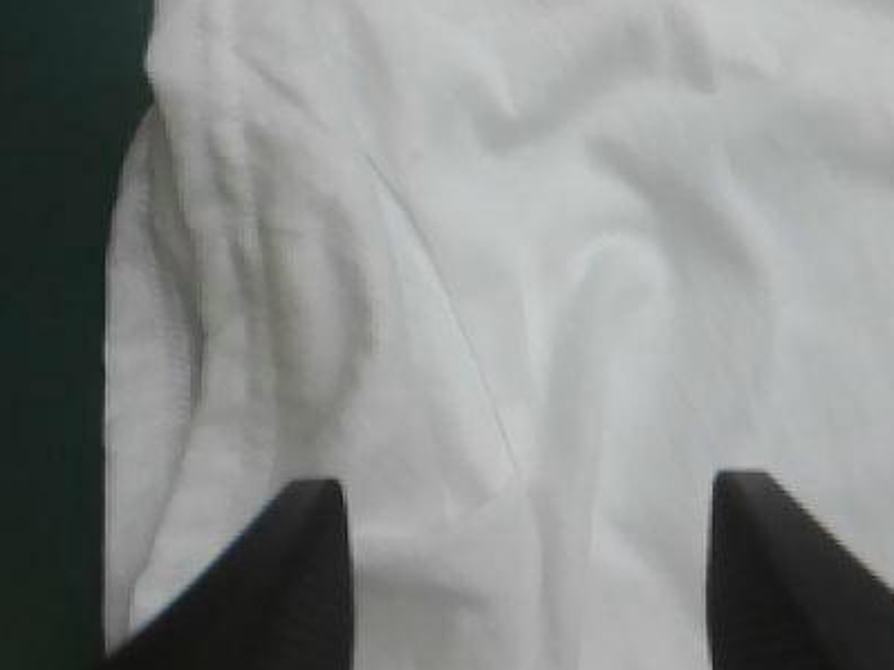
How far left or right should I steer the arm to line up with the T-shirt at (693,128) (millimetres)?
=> 43 mm right
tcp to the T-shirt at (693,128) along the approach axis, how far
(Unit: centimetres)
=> ~17.3 cm
